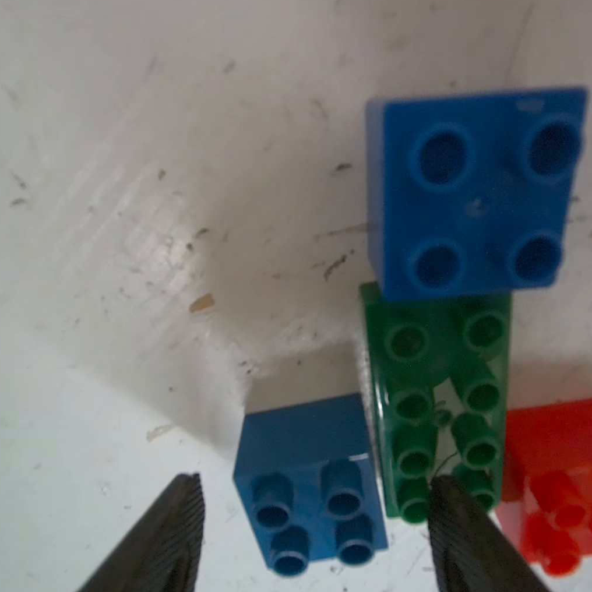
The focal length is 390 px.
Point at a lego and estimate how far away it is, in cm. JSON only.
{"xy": [303, 475], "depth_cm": 8.6}
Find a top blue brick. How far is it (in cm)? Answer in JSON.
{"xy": [471, 160], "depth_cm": 5.8}
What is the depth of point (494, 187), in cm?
6.3
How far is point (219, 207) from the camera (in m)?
0.083
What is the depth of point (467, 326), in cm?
8.1
